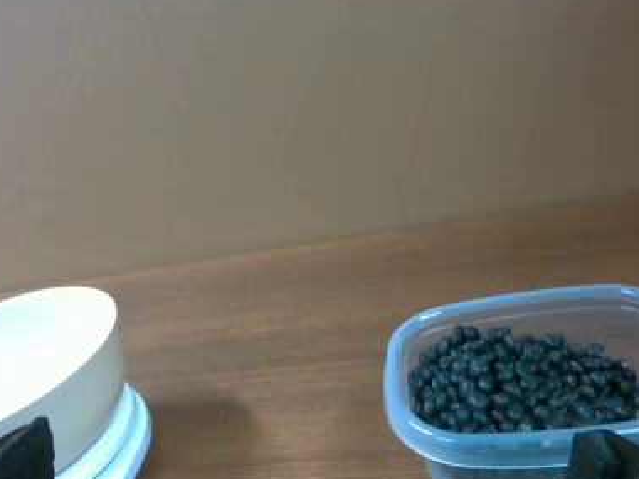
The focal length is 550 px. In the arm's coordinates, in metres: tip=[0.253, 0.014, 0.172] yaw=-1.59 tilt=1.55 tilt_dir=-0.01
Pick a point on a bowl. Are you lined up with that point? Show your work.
Bowl: at (19, 362)
Where the gripper would land if it went straight down: below the picture
Error right in the picture ≈ -0.257 m
Error up in the picture ≈ 0.259 m
Picture right, in the arm's axes = (cos(yaw), sin(yaw)) = (cos(-1.59), sin(-1.59)) = (-0.019, -1.000)
Picture up, in the arm's axes = (-sin(yaw), cos(yaw)) = (1.000, -0.019)
Move = error right × picture right + error up × picture up = -0.257 × (-0.019, -1.000) + 0.259 × (1.000, -0.019) = (0.264, 0.252) m
New position = tip + move = (0.253, 0.014) + (0.264, 0.252) = (0.517, 0.266) m
Distance to move = √(0.264² + 0.252²) = 0.365 m
Lined up (within 0.02 m)? 0.365 ≥ 0.02, so no
